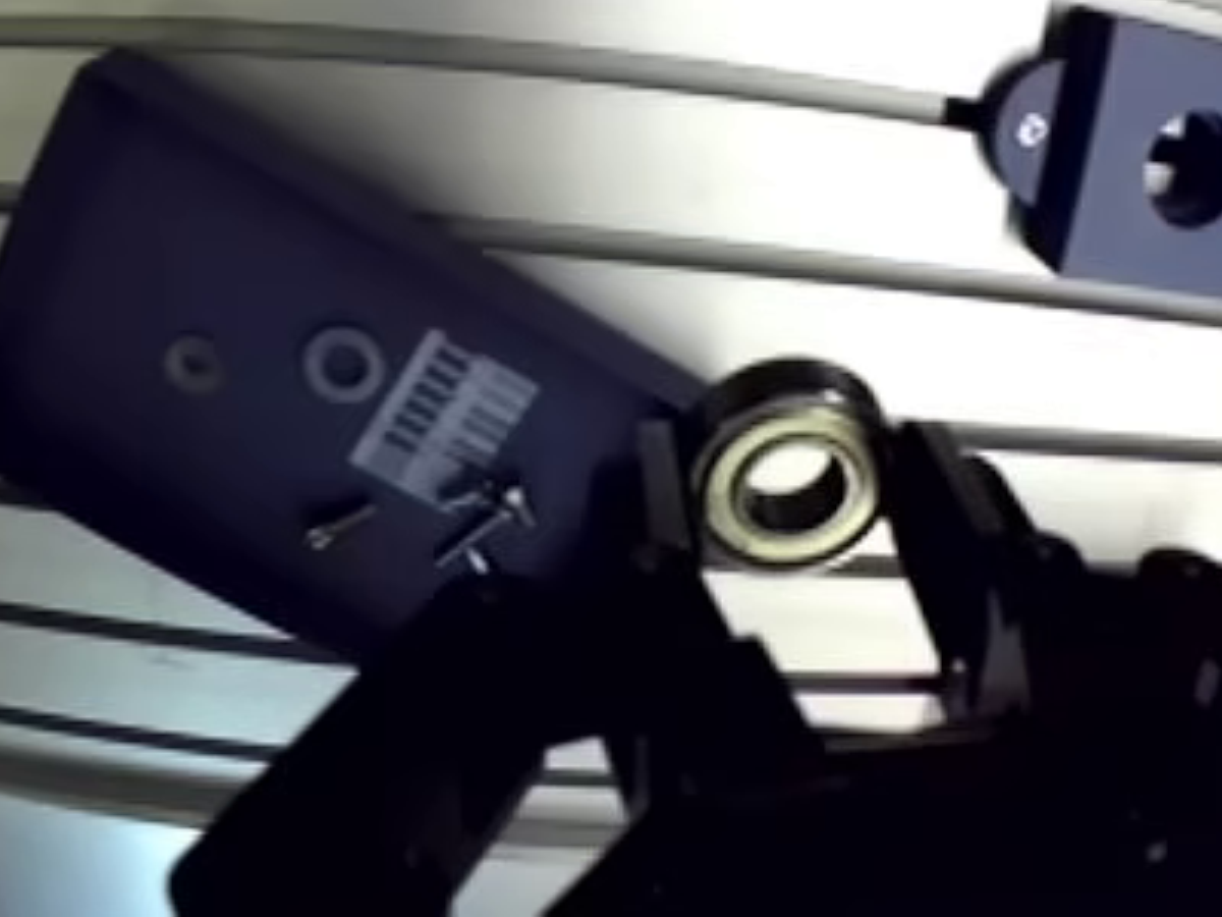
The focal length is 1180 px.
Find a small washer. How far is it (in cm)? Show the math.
Pixel: (340, 356)
Edge pixels: (303, 366), (386, 366)
Apparent size = 386 - 303 = 83 px
Actual size ≈ 2.4 cm
Depth = focal length × actual size / apparent size = 1180 × 2.4 / 83 = 34.1 cm
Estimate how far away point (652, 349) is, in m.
0.34
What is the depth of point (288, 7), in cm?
29.6
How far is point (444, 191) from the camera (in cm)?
31.9
